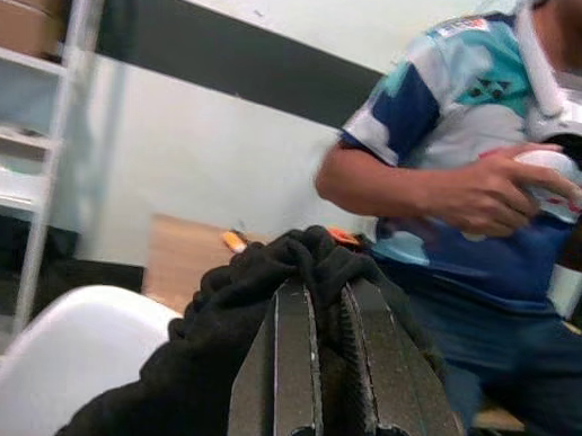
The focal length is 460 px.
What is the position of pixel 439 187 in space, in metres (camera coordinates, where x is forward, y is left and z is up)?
(0.571, -0.186, 0.038)

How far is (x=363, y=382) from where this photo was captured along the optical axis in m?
0.071

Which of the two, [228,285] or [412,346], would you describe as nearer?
[412,346]

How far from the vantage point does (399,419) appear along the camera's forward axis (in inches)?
2.56

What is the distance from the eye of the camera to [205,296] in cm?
13.1

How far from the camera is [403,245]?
0.756 m

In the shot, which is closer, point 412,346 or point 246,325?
point 412,346

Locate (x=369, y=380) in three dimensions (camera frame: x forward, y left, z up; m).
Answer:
(0.071, -0.012, -0.026)

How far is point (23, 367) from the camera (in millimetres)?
470

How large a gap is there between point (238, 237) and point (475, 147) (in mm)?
548

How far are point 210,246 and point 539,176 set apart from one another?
656 mm

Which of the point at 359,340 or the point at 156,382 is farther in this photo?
the point at 156,382

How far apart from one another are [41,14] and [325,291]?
123.4 cm

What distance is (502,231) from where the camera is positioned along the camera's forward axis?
516 mm

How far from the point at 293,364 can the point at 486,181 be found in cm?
48.5

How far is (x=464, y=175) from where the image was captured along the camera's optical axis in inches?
21.32

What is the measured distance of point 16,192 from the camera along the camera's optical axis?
3.652ft

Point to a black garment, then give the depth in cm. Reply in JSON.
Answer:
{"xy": [204, 383], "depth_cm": 11.9}
